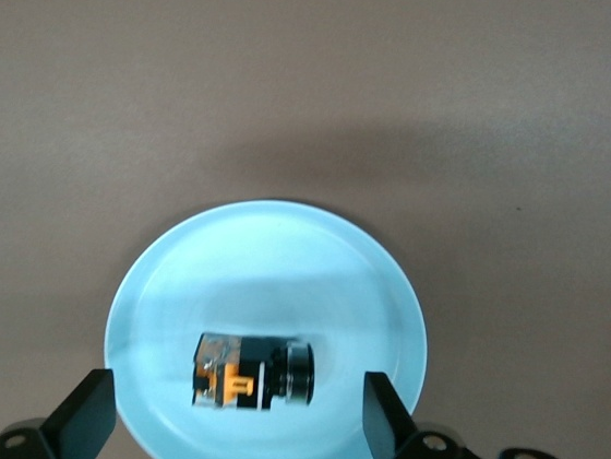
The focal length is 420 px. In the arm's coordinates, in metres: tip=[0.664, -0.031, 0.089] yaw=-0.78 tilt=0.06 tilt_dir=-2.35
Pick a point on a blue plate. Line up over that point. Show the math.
Blue plate: at (255, 267)
Spot straight below the gripper: (248, 314)
Error right in the picture ≈ 0.006 m
Error up in the picture ≈ 0.030 m
Picture right, in the arm's axes = (cos(yaw), sin(yaw)) = (cos(-0.78), sin(-0.78)) = (0.711, -0.703)
Picture up, in the arm's axes = (-sin(yaw), cos(yaw)) = (0.703, 0.711)
Move = error right × picture right + error up × picture up = 0.006 × (0.711, -0.703) + 0.030 × (0.703, 0.711) = (0.025, 0.017) m
New position = tip + move = (0.664, -0.031) + (0.025, 0.017) = (0.689, -0.014) m
Distance to move = √(0.025² + 0.017²) = 0.030 m
Lined up to begin with (within 0.02 m)? 0.030 ≥ 0.02, so no
